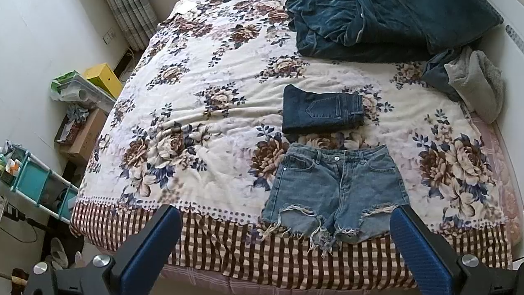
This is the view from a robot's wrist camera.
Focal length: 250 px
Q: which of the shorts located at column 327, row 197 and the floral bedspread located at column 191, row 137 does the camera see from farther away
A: floral bedspread
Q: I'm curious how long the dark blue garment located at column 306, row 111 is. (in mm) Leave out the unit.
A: 287
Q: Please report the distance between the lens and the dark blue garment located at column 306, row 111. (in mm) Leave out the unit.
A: 899
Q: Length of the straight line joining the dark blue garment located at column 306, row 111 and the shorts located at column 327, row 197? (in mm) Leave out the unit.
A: 321
